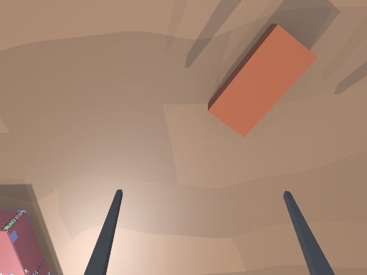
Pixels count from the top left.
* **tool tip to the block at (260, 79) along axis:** 3.9 cm
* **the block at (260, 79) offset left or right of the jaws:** 3.2 cm right
